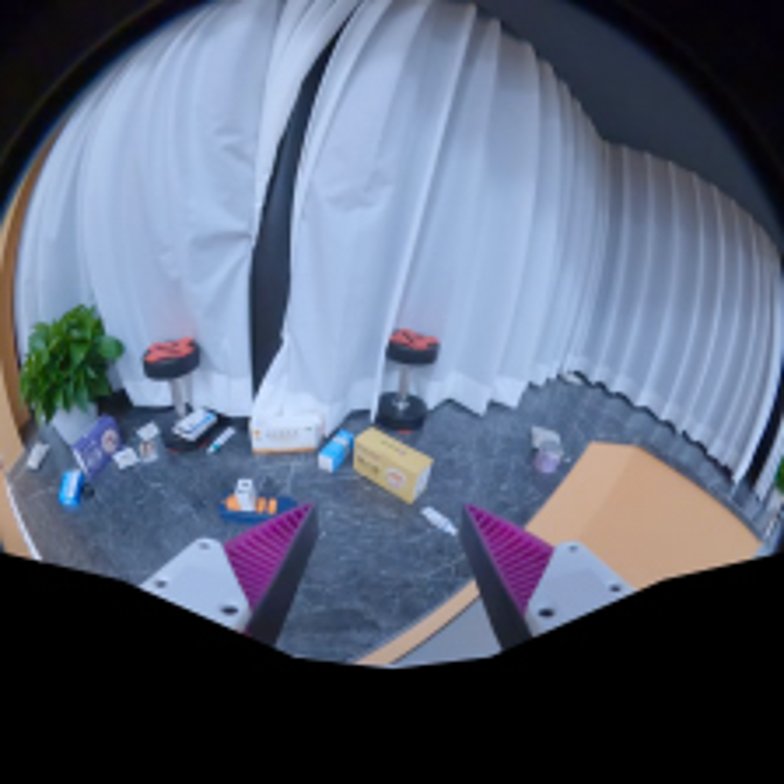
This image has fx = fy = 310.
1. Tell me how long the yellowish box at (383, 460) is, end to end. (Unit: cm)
That's around 17.6 cm.
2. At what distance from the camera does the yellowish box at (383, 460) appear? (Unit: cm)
66.2 cm from the camera.
